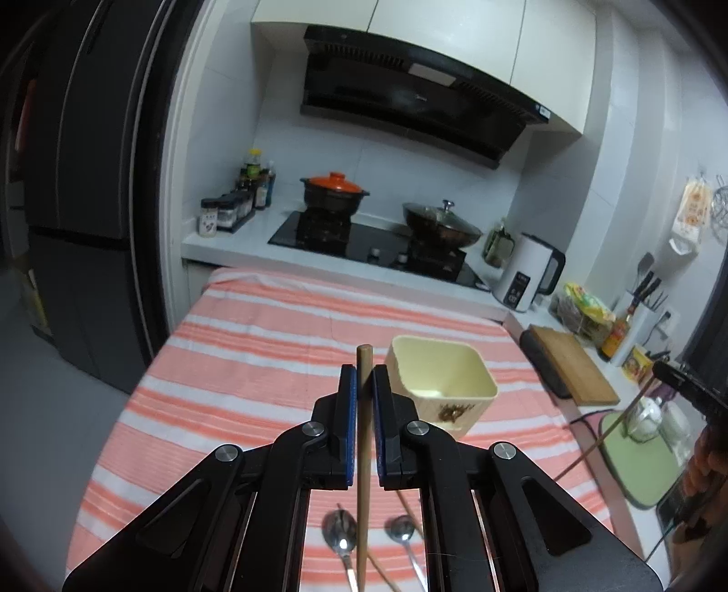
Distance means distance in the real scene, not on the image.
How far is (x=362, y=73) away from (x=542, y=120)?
2.236ft

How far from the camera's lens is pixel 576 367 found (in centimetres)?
57.9

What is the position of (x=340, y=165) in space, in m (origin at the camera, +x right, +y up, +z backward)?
(-0.097, 0.619, -1.171)

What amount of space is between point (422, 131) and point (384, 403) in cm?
118.6

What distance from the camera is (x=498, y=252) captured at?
1.25m

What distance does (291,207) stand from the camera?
1206 millimetres

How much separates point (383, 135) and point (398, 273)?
70.4cm

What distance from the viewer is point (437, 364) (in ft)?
1.59

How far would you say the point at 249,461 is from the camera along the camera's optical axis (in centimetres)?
7.3

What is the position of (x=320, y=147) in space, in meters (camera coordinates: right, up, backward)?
(-0.186, 0.692, -1.125)

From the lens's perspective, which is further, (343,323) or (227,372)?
(343,323)

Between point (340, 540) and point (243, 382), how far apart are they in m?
0.29

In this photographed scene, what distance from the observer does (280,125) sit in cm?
105.6

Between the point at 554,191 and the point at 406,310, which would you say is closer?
the point at 406,310

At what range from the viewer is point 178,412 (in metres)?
0.33

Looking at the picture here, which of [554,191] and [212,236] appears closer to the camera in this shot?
[212,236]

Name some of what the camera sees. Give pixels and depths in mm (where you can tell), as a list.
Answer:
- striped cloth (255, 346): 505 mm
- light wooden chopstick (364, 456)

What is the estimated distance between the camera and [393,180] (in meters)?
1.21
